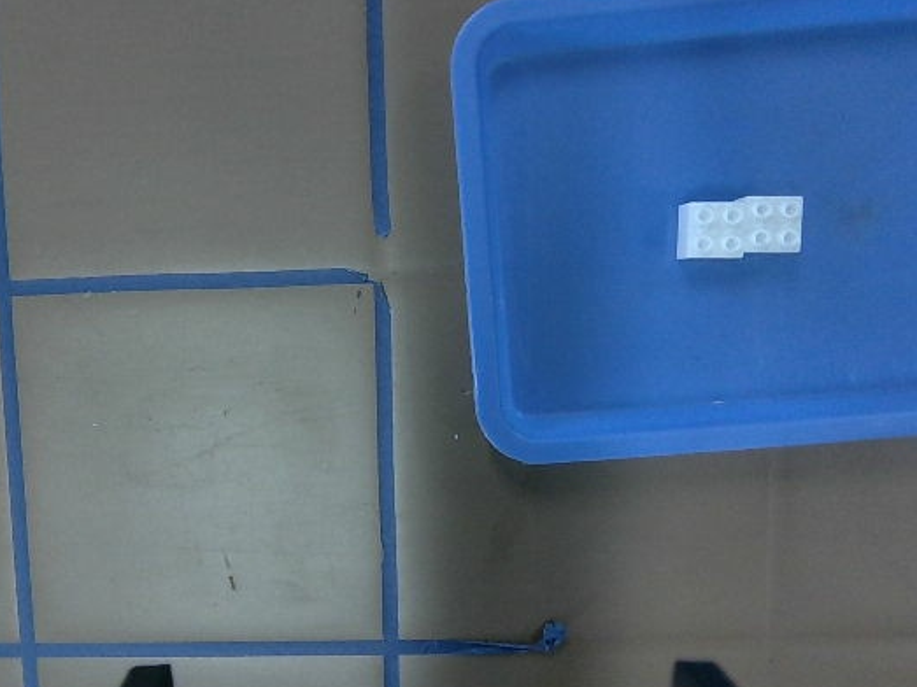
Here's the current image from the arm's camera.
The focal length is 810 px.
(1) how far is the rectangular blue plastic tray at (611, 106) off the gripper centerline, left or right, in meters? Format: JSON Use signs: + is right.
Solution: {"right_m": 0.132}
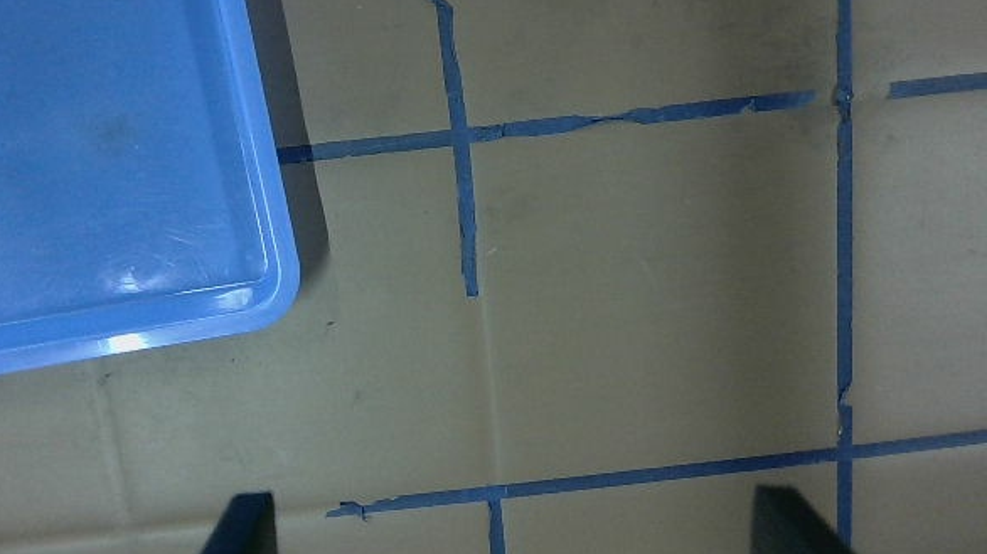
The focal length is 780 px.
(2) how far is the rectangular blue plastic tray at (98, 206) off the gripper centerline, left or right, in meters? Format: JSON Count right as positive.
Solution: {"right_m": -0.229}
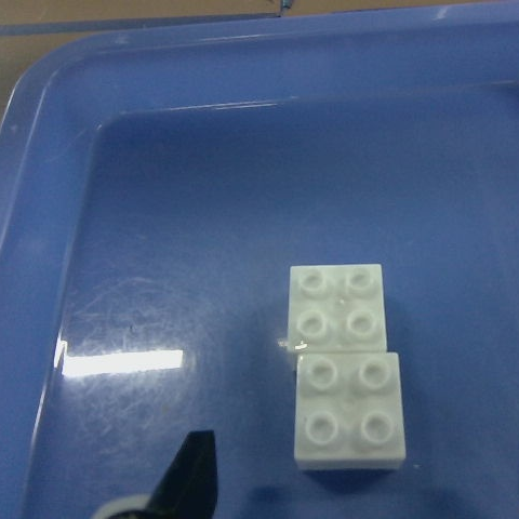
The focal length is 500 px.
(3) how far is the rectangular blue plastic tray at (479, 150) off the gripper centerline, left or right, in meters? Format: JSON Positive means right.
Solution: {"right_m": 0.056}
